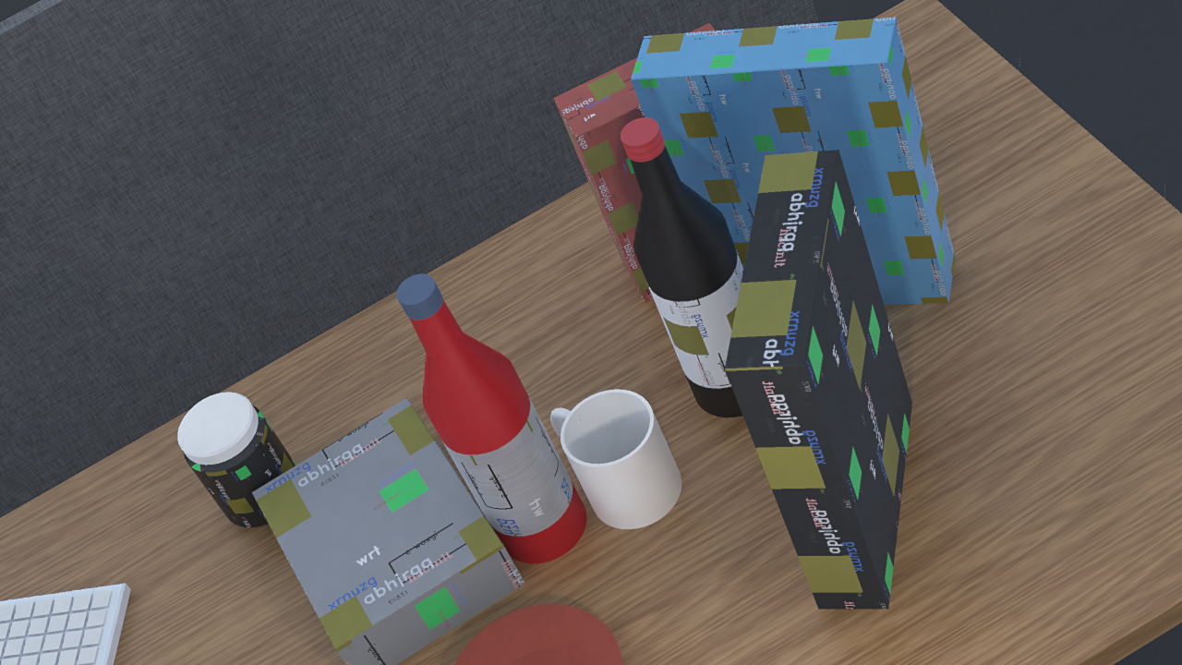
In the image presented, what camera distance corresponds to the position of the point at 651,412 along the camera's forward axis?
1611 mm

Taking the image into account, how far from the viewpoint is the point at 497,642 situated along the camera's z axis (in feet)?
5.247

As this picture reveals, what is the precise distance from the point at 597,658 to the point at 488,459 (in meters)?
0.176

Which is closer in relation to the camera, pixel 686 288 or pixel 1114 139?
pixel 686 288

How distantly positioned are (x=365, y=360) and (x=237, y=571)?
24.0cm

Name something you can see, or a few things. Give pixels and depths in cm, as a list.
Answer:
- bottle (686, 267): 156.2 cm

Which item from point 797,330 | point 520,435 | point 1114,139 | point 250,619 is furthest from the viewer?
point 1114,139

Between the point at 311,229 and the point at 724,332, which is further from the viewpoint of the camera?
the point at 311,229

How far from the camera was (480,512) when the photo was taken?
5.359 ft

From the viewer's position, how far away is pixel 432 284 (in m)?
1.465

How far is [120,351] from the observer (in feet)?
7.417

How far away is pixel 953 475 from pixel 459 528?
39.7 cm

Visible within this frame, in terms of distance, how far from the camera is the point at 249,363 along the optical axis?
235.1 centimetres

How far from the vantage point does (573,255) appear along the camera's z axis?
6.173 feet

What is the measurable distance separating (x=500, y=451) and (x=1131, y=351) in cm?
51.3

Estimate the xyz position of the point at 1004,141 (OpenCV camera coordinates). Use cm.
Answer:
(37.2, -17.1, 181.2)

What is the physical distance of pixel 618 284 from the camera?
6.035 ft

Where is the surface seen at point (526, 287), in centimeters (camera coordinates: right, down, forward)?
(-6.0, -4.2, 187.2)
